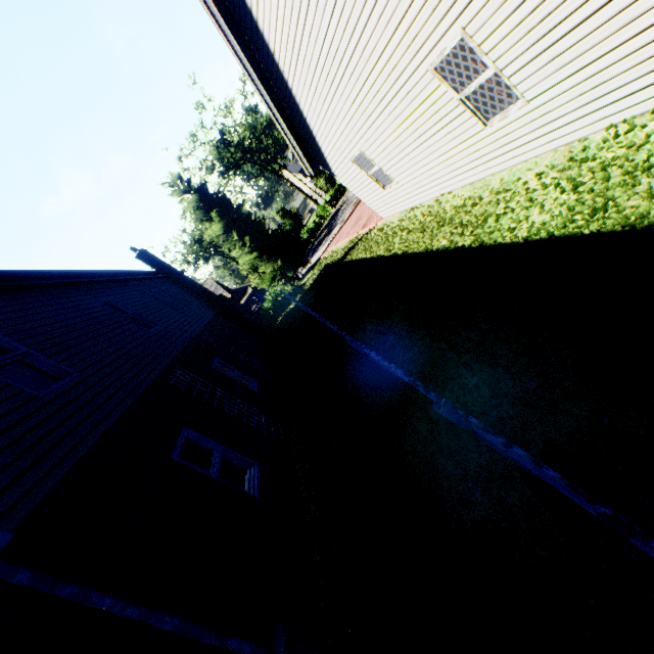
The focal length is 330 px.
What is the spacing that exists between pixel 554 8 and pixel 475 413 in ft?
16.5

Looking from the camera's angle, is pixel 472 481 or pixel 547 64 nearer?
pixel 472 481

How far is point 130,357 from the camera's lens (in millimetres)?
7152

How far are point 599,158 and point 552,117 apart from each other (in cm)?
121

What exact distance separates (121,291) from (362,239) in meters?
9.49

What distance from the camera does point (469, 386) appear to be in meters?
4.29

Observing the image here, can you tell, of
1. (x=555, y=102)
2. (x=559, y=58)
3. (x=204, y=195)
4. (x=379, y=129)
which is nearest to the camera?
(x=559, y=58)

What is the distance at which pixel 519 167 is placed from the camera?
254 inches

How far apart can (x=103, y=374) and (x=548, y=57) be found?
8570mm

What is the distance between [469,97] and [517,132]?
3.64 feet

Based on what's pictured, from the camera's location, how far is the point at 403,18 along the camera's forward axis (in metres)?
5.29

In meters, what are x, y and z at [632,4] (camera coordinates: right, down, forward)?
(3.33, -3.52, 3.57)

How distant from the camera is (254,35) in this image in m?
7.92

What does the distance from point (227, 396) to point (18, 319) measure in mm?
4377

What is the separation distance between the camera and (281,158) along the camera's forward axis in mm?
49969

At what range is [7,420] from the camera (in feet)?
12.6

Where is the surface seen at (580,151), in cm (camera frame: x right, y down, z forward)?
(396, -273, 510)

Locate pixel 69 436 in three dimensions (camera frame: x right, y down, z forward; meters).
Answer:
(-3.29, 1.41, 4.19)

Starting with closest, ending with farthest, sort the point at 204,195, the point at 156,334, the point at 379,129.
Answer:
the point at 379,129
the point at 156,334
the point at 204,195

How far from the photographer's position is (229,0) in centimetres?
738

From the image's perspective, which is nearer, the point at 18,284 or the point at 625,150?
the point at 625,150

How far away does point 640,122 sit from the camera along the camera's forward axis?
4402mm

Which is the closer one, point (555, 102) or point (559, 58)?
point (559, 58)
